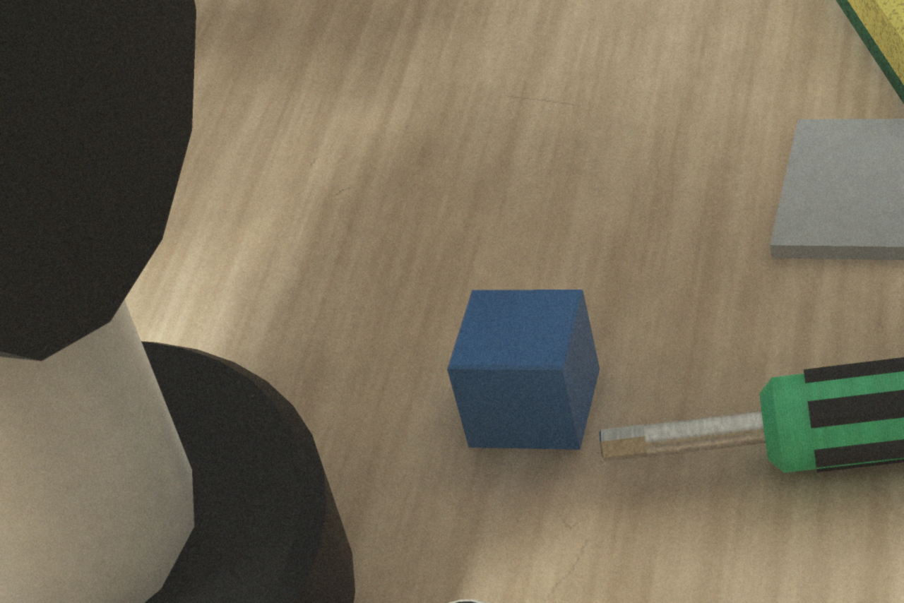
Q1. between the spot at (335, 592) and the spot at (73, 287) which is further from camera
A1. The spot at (335, 592) is further.

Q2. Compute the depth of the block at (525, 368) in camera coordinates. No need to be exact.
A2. Roughly 48 cm from the viewpoint.

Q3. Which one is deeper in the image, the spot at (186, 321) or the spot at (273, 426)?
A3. It would be the spot at (186, 321).

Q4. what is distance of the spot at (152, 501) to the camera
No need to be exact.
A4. It's about 44 cm away.

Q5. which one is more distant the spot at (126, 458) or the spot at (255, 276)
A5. My answer is the spot at (255, 276).

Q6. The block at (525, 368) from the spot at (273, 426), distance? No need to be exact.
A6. Around 6 cm, point to point.

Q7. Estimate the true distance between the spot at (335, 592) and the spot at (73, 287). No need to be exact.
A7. Approximately 11 cm.

